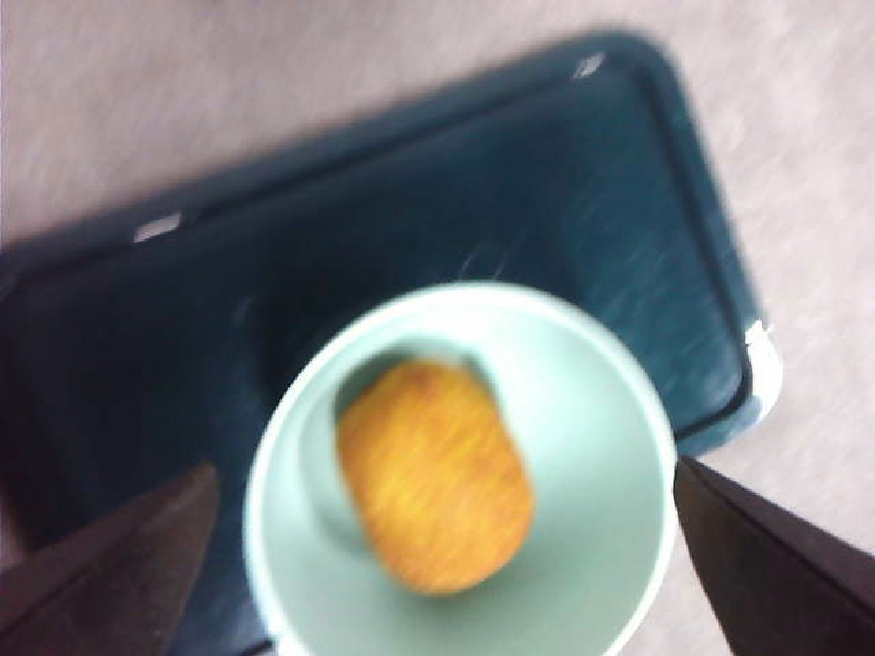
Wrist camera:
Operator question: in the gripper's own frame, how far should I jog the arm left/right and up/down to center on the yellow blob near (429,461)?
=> Left by 6 mm and down by 30 mm.
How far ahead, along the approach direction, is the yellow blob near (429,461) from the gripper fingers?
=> 52 mm.
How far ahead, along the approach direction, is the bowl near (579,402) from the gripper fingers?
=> 73 mm.
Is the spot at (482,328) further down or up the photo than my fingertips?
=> Up.
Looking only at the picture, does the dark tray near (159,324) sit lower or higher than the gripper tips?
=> Higher.
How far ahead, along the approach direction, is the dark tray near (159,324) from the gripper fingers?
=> 92 mm.
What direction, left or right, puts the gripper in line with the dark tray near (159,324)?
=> Left.
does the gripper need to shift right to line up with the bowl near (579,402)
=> Yes.
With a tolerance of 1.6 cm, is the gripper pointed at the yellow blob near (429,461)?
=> No.
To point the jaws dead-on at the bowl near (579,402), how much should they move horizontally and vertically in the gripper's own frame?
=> Right by 41 mm and down by 21 mm.
